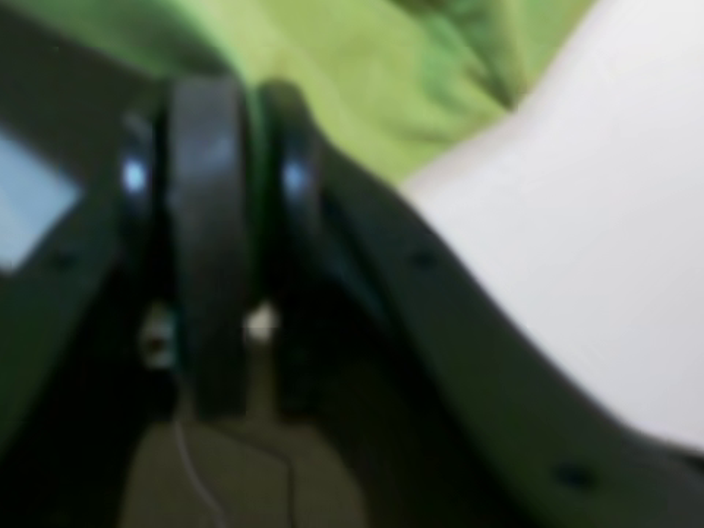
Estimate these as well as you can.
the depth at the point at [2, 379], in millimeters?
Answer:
66
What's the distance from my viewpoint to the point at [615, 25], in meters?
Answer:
0.210
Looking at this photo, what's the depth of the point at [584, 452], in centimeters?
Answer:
6.3
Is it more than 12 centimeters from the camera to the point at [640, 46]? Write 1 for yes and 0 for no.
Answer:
1
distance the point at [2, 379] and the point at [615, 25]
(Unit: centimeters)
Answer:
18.7
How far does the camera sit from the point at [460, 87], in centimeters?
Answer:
17.6
